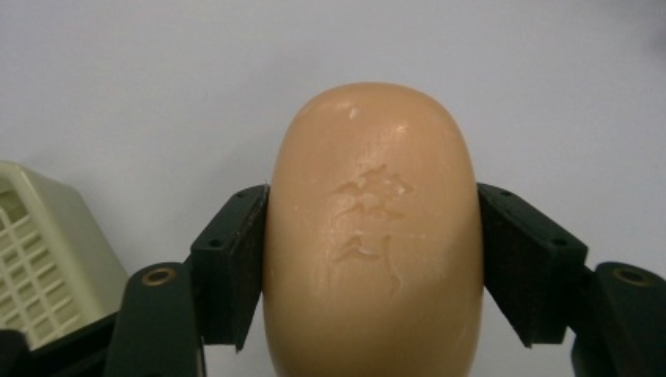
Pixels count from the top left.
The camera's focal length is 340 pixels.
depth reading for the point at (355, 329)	7.0 centimetres
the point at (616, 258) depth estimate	16.1 centimetres
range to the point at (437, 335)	7.2 centimetres
